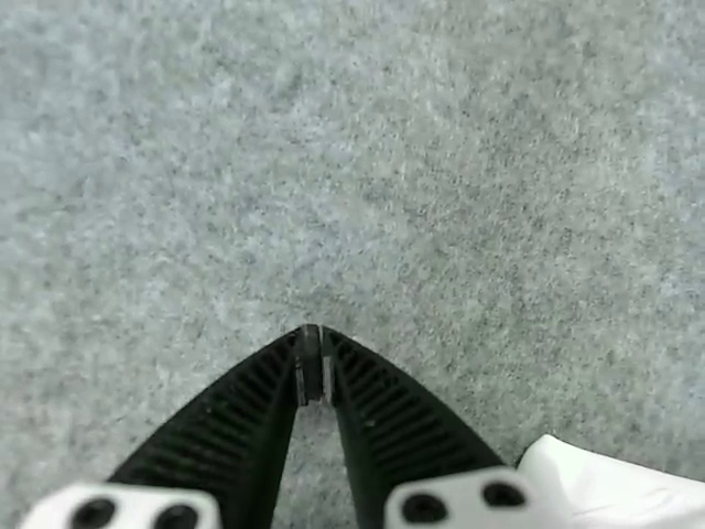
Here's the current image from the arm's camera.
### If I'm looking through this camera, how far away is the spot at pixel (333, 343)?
~4.9 inches

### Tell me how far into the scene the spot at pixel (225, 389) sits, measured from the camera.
~4.1 inches

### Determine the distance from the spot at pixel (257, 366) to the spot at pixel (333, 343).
~0.8 inches

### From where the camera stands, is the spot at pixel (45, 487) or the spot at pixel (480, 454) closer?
the spot at pixel (480, 454)

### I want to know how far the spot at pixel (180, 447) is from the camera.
~3.5 inches

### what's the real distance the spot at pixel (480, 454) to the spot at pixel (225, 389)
~2.0 inches

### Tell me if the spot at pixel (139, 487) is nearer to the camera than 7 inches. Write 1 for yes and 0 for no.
1

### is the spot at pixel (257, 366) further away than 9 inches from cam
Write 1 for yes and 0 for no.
0

